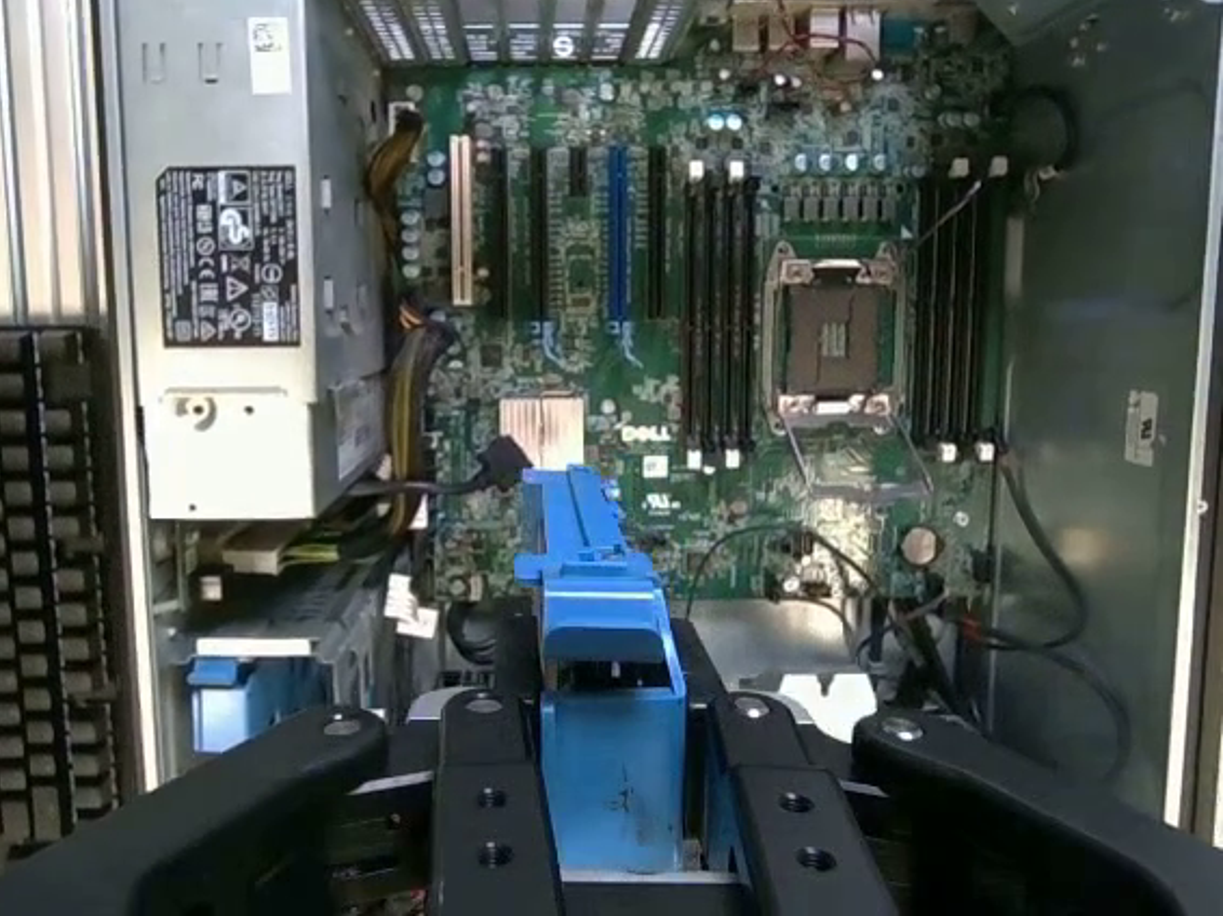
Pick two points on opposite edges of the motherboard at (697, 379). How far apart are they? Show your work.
True span ≈ 30.1 cm
Edge pixels: (697, 37), (697, 597)
Span in pixels = 597 − 37 = 560 px
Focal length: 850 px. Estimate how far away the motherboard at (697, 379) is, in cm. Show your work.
Depth = focal length × true span / span in pixels = 850 × 30.1 / 560 = 45.7 cm
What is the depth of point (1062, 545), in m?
0.408
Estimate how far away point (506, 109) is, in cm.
44.6
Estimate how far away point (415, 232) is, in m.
0.446
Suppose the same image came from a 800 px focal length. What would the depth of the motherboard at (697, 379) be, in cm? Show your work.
Depth = focal length × true span / span in pixels = 800 × 30.1 / 560 = 43.0 cm
